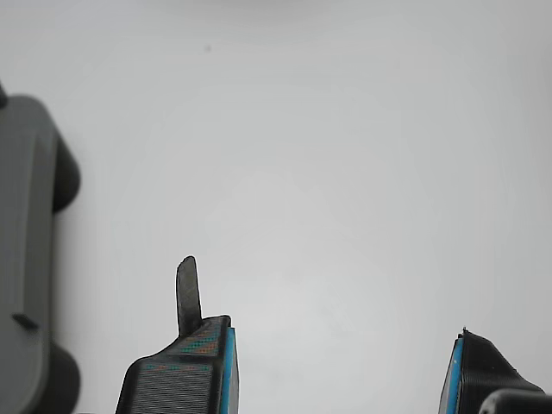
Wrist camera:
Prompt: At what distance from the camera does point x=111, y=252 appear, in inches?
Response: Approx. 12.0 inches.

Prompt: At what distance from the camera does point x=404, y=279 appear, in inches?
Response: Approx. 11.7 inches.

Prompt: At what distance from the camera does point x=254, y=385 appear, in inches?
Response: Approx. 10.8 inches.

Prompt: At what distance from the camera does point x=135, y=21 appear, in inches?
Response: Approx. 14.7 inches.

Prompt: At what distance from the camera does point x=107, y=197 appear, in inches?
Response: Approx. 12.5 inches.

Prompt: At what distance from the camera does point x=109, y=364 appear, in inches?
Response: Approx. 11.0 inches.

